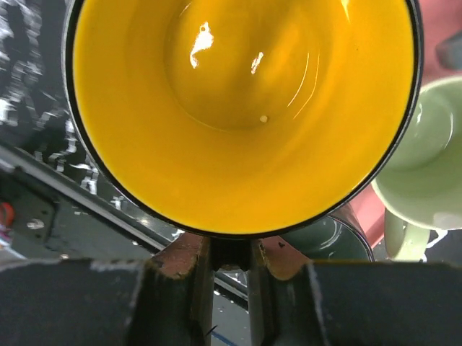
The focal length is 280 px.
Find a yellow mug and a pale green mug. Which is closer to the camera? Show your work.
Yellow mug: at (238, 117), depth: about 12.8 cm
Pale green mug: at (417, 187), depth: about 19.8 cm
Depths: 12.8 < 19.8
Closer: yellow mug
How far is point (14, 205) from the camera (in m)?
0.349
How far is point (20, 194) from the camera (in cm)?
34.1
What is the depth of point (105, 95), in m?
0.079
